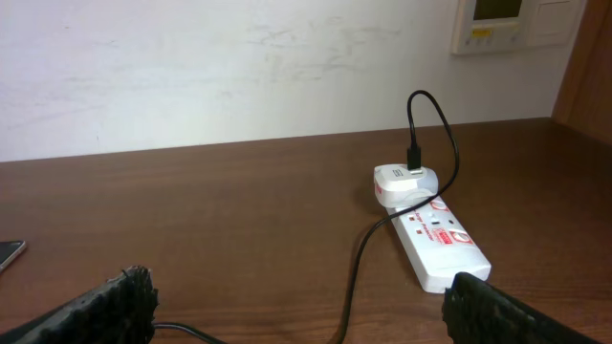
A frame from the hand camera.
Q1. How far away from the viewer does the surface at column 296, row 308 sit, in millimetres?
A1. 282 millimetres

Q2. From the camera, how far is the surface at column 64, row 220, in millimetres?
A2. 428 millimetres

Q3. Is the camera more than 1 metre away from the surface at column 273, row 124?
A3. no

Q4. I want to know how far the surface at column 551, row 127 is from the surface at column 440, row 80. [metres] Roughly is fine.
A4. 0.23 metres

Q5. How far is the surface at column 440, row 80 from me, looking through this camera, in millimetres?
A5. 583 millimetres

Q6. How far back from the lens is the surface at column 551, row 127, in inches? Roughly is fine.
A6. 23 inches

